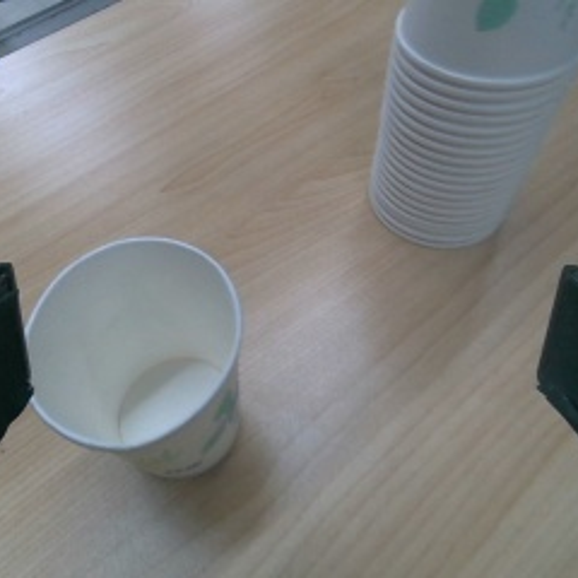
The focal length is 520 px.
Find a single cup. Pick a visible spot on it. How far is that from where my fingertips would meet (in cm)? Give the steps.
Where the fingertips would meet: at (297, 298), depth ≈ 11.2 cm
Single cup: at (143, 355), depth ≈ 23.9 cm
Ahead = object depth - fingertip depth = 23.9 - 11.2 = 12.7 cm
Right of the fingertips ≈ -5.9 cm
Down from the fingertips ≈ 2.8 cm
Straight-line distance = sqrt(ahead^2 + right^2 + down^2) = sqrt(12.7^2 + (-5.9)^2 + 2.8^2) = 14.3 cm
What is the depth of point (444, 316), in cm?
24.8
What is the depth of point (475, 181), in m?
0.23
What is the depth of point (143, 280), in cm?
20.0
